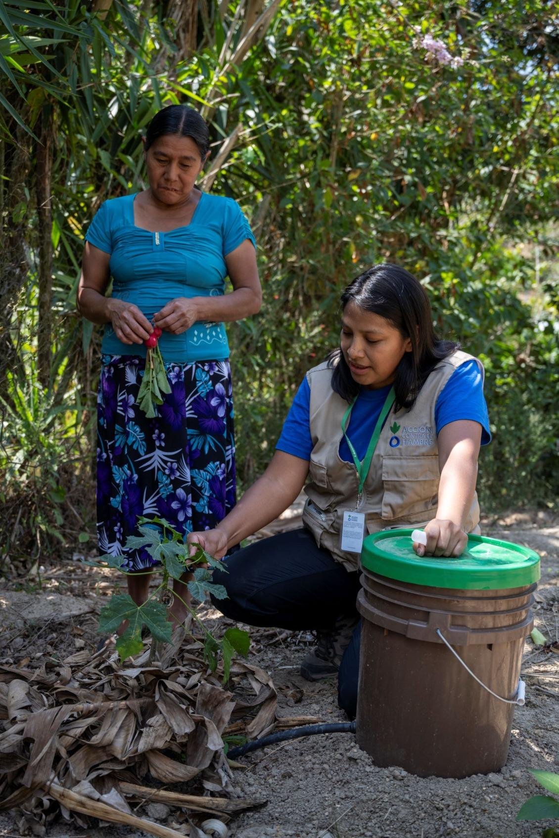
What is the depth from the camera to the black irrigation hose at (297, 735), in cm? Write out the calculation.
Opposite edges: (226, 752), (355, 723)
Physical size across the line of sight ≈ 33.3 cm
Apparent size = sqrt((355 - 226)^2 + (752 - 723)^2) = 132 px
Focal length ≈ 840 px
Distance from the camera = focal length * physical size / apparent size = 840 * 33.3 / 132 = 211.9 cm
